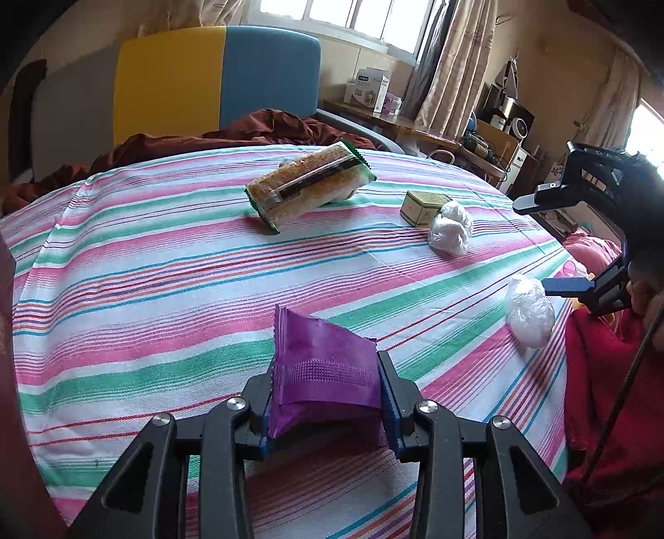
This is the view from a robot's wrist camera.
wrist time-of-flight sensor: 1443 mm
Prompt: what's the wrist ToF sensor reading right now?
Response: 1443 mm

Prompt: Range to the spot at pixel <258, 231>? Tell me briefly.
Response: Roughly 19.1 cm from the viewpoint.

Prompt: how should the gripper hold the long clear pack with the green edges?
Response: gently, so it doesn't get crushed

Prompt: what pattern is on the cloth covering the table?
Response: multicoloured stripes

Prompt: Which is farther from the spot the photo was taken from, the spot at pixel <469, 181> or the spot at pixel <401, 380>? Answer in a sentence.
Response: The spot at pixel <469, 181> is more distant.

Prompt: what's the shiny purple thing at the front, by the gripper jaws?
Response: It's a small sealed purple packet.

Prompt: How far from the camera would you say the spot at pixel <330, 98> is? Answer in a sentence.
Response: The depth is 103.7 cm.

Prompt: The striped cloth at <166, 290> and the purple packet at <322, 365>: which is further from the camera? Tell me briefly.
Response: The striped cloth.

